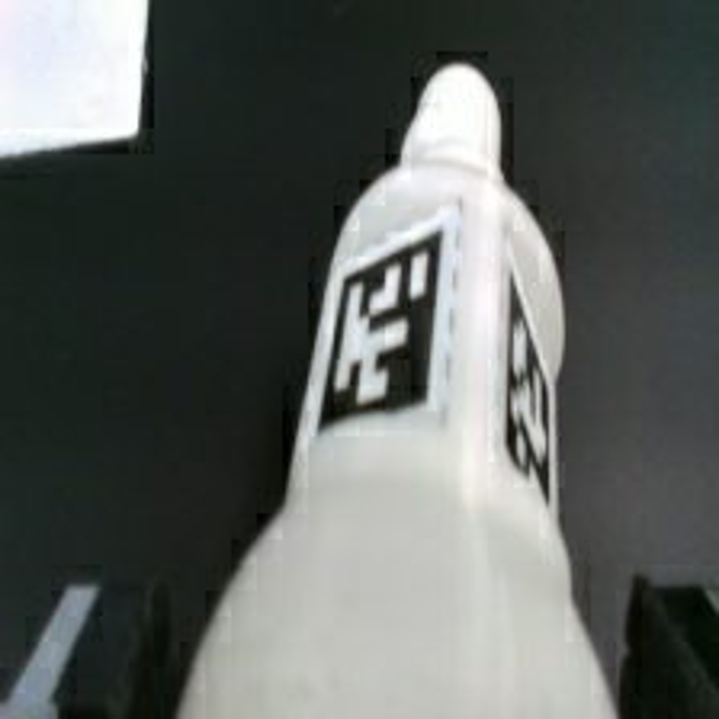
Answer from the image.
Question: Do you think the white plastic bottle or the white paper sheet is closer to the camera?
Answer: the white plastic bottle

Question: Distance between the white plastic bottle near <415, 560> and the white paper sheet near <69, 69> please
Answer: 5.8 inches

